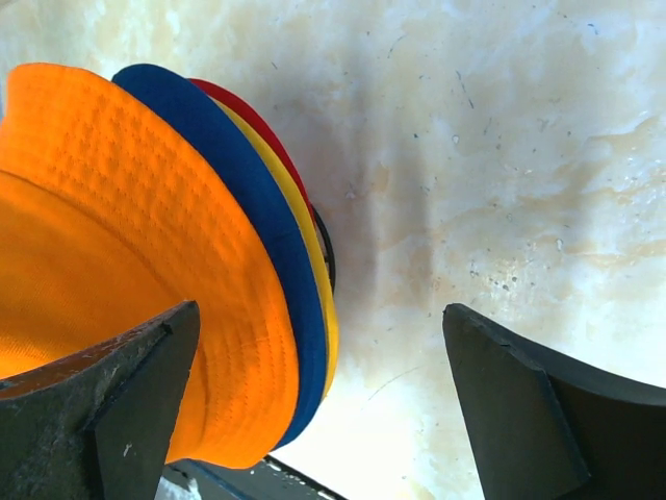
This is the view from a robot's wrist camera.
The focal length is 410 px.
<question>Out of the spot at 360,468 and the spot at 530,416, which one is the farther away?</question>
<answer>the spot at 360,468</answer>
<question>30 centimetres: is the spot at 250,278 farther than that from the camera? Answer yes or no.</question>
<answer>no</answer>
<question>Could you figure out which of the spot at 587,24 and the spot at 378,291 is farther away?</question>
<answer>the spot at 378,291</answer>
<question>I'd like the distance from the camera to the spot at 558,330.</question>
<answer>23.5 centimetres</answer>
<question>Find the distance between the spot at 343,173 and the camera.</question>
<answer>29.8 centimetres</answer>
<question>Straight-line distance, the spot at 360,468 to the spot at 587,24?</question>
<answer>34.5 centimetres</answer>
